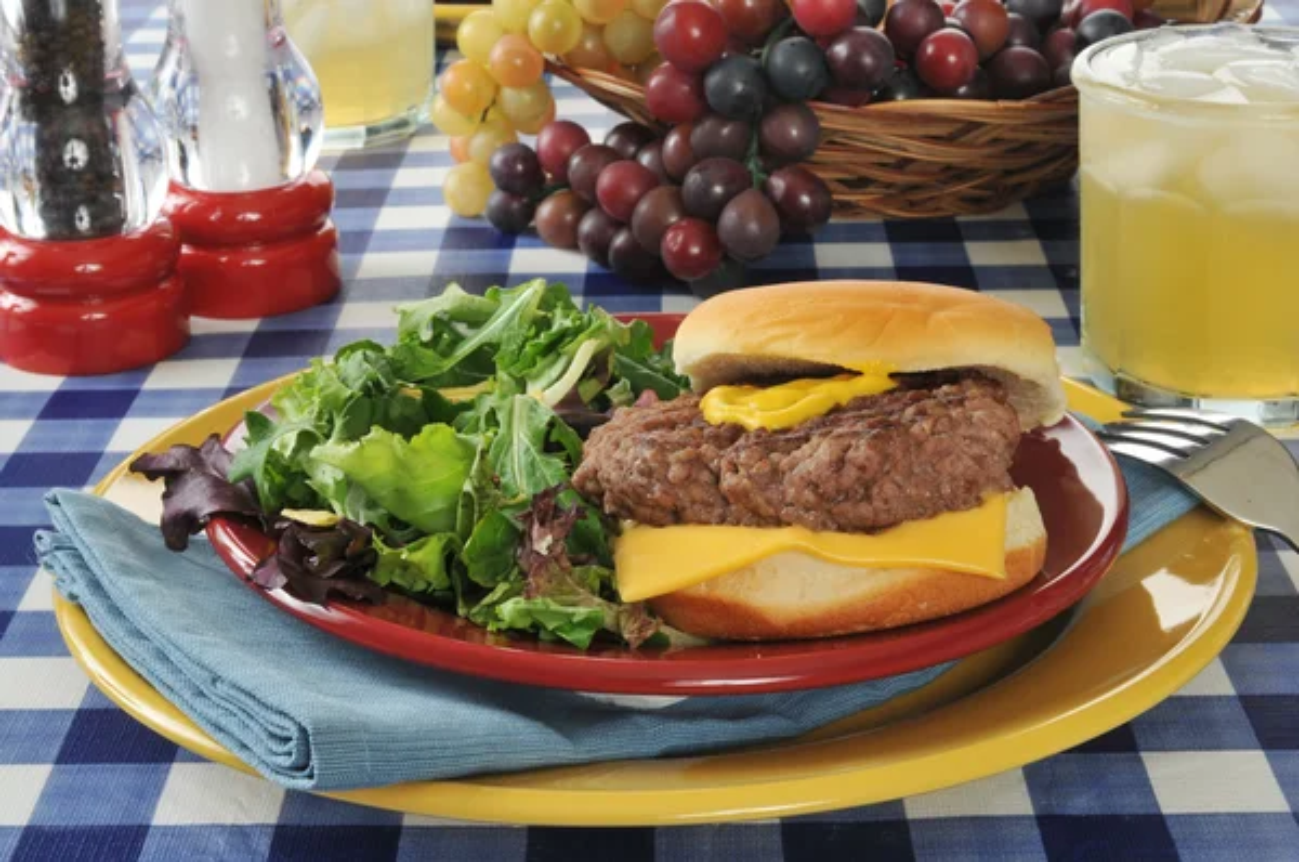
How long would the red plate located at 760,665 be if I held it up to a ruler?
Probably 8.0 inches.
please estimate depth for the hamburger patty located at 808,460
25.5 inches, roughly.
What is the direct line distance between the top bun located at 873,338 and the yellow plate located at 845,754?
Roughly 4.9 inches in a straight line.
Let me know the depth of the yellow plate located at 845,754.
Close to 23.6 inches.
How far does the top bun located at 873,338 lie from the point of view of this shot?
Roughly 26.7 inches.
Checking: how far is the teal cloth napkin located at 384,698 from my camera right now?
Close to 24.3 inches.
